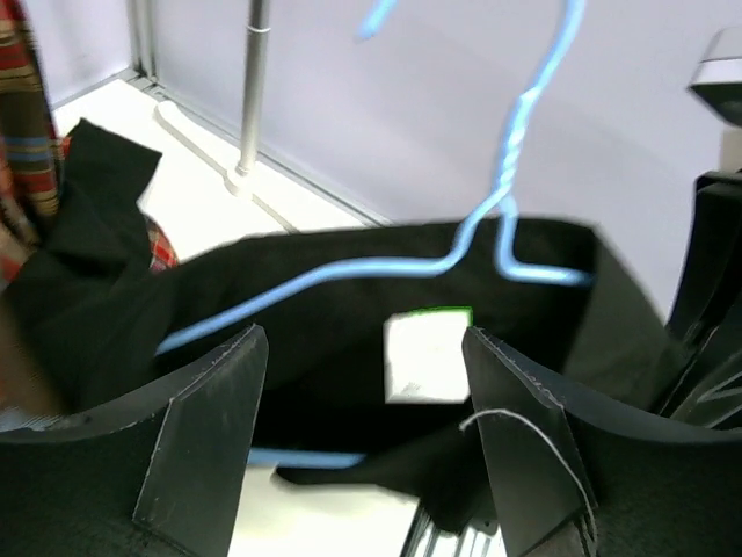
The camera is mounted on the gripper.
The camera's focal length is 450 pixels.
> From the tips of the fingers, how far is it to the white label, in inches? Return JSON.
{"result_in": 1.5}
